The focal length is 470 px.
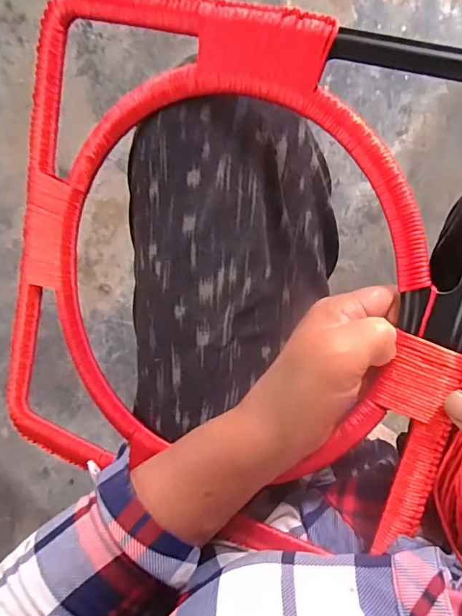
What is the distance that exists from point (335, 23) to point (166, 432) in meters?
0.283

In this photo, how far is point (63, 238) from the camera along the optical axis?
1.205 feet

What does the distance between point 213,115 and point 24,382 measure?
264 mm

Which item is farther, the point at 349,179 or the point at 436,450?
the point at 349,179

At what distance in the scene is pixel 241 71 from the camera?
0.939 ft

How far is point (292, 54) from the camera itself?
272 millimetres

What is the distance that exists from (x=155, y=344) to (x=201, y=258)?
7.0 cm

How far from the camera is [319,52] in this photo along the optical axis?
0.267m

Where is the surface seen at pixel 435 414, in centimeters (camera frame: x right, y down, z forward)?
(12.3, 6.3, 26.0)

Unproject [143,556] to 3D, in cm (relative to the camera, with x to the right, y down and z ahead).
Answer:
(-4.7, 14.0, 26.9)

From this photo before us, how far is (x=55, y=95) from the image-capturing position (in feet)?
1.172

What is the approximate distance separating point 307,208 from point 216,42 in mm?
117

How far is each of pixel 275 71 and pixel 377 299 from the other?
0.483 ft

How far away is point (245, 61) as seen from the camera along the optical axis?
0.932 ft

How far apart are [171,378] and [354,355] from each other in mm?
145

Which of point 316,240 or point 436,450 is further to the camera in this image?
point 316,240

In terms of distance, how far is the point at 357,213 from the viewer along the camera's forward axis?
0.711m

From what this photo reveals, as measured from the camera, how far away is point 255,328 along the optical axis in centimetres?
32.1

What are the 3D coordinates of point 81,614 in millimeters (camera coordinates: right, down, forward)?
(-80, 171, 270)

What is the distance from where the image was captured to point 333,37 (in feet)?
0.865

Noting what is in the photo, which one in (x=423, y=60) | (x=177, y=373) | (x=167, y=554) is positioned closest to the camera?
(x=423, y=60)

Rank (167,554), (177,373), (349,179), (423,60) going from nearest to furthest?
(423,60) < (167,554) < (177,373) < (349,179)

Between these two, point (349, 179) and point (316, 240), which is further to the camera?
point (349, 179)
